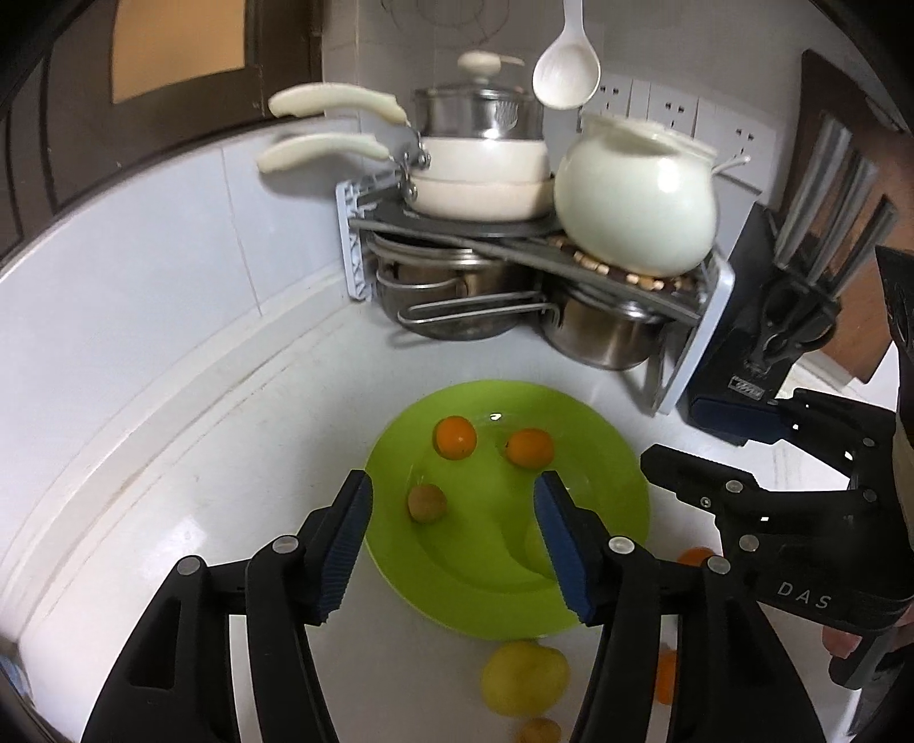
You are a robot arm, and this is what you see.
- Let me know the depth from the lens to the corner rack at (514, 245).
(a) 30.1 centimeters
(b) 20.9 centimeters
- (a)
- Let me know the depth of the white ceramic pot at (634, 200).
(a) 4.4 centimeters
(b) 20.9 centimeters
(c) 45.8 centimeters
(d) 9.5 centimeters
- (b)
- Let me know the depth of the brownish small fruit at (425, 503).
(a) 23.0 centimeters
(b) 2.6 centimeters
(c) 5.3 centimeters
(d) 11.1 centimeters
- (a)
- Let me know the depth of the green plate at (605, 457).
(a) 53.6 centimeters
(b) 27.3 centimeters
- (b)
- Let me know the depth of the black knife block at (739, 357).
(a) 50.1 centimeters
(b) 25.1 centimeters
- (b)
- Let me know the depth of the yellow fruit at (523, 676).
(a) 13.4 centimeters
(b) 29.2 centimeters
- (a)
